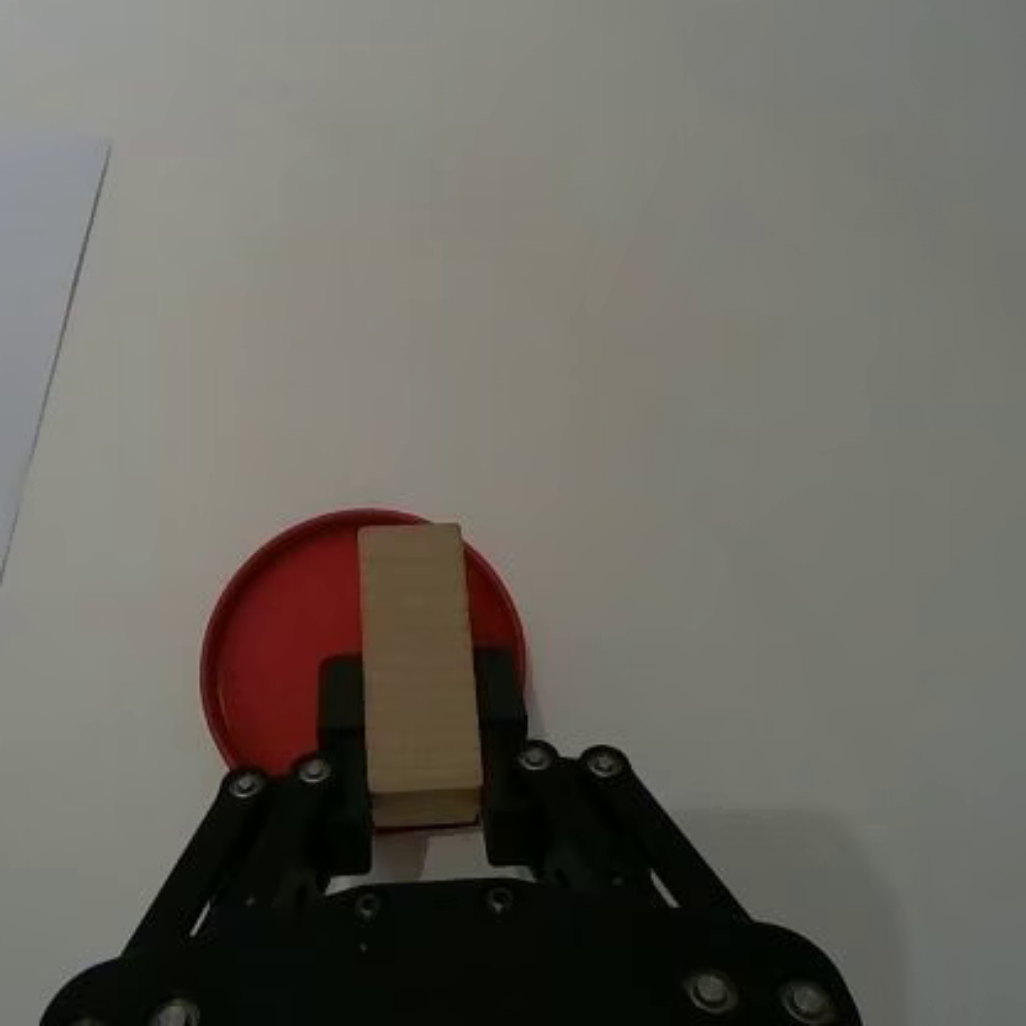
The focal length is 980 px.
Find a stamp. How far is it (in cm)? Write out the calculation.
Pixel: (413, 669)
Opposite edges: (409, 527), (428, 824)
Apparent size = √((428 - 409)² + (824 - 527)²) = 298 px
Physical size ≈ 4.8 cm
Depth = focal length · physical size / apparent size = 980 · 4.8 / 298 = 15.8 cm
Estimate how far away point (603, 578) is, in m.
0.204
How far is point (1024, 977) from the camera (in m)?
0.168
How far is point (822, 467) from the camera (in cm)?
21.4
